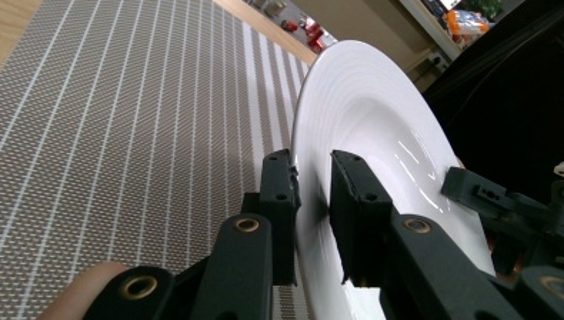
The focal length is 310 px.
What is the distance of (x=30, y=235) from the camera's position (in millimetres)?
125

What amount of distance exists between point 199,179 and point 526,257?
237 millimetres

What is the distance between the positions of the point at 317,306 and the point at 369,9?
1758 millimetres

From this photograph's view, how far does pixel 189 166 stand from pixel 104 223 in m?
0.06

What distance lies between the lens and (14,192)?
12.9 centimetres

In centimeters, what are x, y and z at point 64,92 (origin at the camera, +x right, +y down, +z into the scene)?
(-11.6, -3.6, 16.4)

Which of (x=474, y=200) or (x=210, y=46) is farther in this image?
(x=210, y=46)

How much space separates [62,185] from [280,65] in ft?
0.85

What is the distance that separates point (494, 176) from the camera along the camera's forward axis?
1386mm

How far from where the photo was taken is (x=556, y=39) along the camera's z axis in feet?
3.94

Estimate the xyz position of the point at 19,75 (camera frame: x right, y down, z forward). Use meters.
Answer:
(-0.131, -0.042, 0.153)

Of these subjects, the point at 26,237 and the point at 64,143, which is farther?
the point at 64,143

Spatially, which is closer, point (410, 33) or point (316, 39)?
point (410, 33)

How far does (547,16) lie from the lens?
1.22 meters

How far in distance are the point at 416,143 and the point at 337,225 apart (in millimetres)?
152

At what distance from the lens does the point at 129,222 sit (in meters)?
0.15

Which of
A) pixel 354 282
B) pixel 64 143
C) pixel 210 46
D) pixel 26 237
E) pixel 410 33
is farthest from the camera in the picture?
pixel 410 33

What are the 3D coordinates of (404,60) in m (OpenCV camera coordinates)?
(0.718, -0.581, 1.798)

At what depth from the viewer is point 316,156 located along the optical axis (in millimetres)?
125

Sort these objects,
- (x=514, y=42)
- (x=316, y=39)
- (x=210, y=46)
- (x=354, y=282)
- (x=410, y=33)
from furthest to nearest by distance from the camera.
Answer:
(x=316, y=39) → (x=410, y=33) → (x=514, y=42) → (x=210, y=46) → (x=354, y=282)

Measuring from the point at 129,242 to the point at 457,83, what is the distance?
159.3 centimetres

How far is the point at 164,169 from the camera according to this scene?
181 mm

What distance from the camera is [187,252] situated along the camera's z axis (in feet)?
0.54
